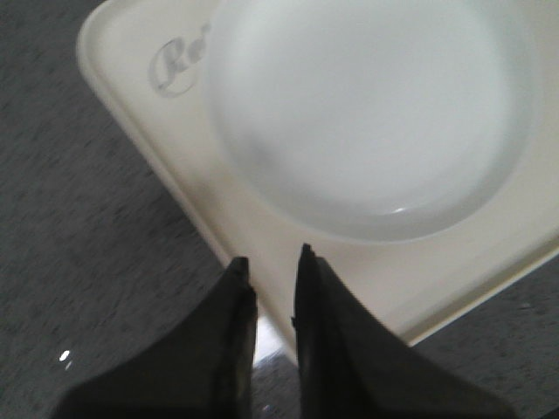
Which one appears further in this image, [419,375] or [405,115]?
[405,115]

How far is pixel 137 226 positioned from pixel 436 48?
0.685 feet

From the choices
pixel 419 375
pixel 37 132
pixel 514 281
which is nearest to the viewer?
pixel 419 375

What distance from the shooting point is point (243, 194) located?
0.26 m

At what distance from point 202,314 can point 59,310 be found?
215 mm

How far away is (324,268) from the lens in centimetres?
11.4

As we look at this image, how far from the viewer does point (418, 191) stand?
249mm

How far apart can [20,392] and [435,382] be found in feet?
0.92

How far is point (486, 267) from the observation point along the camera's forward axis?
0.810 ft

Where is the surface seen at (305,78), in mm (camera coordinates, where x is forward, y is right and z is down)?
(258, 15, -67)

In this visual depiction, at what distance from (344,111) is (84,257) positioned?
18.1 centimetres

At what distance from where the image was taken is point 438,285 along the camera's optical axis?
24.8 centimetres

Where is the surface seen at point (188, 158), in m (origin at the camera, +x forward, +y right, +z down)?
(0.260, -0.056, -0.019)

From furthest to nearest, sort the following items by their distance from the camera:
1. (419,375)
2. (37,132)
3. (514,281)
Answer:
(37,132)
(514,281)
(419,375)

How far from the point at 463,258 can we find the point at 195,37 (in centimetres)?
20.7

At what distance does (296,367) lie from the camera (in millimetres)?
252

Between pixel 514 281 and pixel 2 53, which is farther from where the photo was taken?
pixel 2 53

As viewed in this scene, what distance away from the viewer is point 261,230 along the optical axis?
0.26m

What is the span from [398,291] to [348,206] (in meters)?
0.06

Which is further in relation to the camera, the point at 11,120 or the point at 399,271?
the point at 11,120

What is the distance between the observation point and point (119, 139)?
0.27 meters

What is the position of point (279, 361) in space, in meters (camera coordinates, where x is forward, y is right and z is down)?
(0.253, 0.000, 0.101)

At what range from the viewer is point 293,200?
251mm
